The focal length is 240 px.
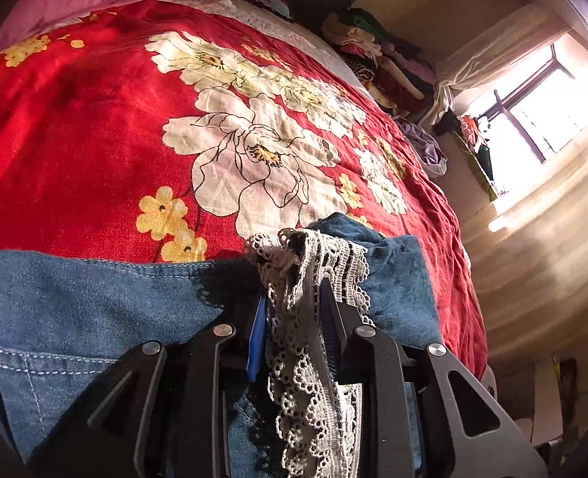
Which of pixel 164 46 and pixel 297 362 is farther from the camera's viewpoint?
pixel 164 46

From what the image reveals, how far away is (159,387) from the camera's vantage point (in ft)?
0.177

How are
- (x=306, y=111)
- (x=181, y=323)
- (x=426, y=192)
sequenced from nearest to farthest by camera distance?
1. (x=181, y=323)
2. (x=306, y=111)
3. (x=426, y=192)

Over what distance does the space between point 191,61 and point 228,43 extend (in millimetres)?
141

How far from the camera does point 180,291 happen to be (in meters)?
0.089

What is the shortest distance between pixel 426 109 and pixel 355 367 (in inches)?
80.63

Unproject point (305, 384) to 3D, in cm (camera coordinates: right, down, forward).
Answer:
(0.5, 6.2, 8.7)

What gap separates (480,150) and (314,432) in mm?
2331

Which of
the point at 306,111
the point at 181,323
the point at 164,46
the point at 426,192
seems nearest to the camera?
the point at 181,323

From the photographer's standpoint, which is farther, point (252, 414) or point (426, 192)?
point (426, 192)

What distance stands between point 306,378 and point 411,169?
42.2 cm

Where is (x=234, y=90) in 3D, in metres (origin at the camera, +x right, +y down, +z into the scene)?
(-0.056, -0.140, 0.189)

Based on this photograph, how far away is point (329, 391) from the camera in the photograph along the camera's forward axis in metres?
0.090

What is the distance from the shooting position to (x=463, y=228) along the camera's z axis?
4.328 feet

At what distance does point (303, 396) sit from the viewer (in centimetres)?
8.5

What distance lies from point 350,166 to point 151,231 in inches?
8.53

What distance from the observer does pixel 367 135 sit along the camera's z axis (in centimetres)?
38.0

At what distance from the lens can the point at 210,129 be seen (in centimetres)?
14.9

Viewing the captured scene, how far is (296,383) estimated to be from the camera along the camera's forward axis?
86 mm

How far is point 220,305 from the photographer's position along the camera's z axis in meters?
0.098

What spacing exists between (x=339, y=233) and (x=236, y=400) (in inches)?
4.67

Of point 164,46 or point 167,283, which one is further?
point 164,46

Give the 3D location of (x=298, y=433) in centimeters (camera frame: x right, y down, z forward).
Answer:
(0.2, 8.5, 7.8)
